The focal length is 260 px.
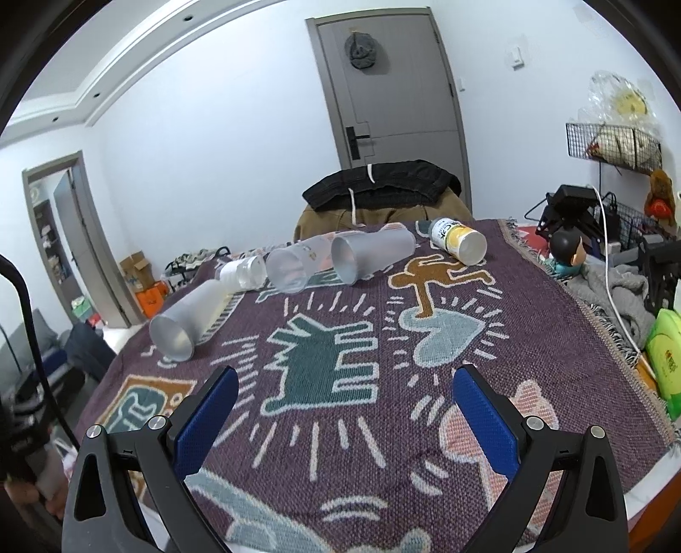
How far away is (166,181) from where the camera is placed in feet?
5.619

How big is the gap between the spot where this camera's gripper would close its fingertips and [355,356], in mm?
180

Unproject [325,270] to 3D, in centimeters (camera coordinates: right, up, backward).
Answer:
(-3.8, 4.4, -52.7)

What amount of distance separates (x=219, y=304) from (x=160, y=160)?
2.081 m

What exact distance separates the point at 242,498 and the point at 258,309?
331 mm

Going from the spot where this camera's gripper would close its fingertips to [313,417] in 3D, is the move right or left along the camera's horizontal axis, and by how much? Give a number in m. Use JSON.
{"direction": "left", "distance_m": 0.031}

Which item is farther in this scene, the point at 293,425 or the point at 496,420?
the point at 293,425

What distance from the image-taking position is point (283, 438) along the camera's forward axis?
221 mm

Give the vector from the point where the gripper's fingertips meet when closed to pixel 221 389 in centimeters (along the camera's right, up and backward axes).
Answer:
(-5.0, -0.2, 3.8)

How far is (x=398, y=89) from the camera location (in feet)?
4.352

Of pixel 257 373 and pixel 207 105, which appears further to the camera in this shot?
pixel 207 105

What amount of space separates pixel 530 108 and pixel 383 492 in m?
1.249

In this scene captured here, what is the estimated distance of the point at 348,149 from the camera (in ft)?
5.176

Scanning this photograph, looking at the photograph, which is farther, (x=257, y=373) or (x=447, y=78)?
(x=447, y=78)

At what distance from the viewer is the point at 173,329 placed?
0.342m

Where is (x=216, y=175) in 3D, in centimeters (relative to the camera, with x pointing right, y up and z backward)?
(-98.3, 89.5, -170.2)

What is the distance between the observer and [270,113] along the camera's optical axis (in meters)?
1.464

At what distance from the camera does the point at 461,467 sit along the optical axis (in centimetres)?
16.0

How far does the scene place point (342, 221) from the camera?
797 millimetres

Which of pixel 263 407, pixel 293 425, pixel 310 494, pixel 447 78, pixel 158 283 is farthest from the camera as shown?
pixel 158 283

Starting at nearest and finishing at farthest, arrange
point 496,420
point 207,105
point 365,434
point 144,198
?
point 496,420
point 365,434
point 207,105
point 144,198

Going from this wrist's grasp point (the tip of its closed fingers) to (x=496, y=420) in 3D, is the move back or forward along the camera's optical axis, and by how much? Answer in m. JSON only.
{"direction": "back", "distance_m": 0.062}

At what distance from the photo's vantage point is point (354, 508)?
0.151 m

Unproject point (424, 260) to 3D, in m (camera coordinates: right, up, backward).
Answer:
(0.150, 0.061, -0.477)

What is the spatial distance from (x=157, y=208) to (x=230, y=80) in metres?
1.276

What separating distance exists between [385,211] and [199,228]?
1.802 meters

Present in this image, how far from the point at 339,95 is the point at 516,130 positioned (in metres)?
1.134
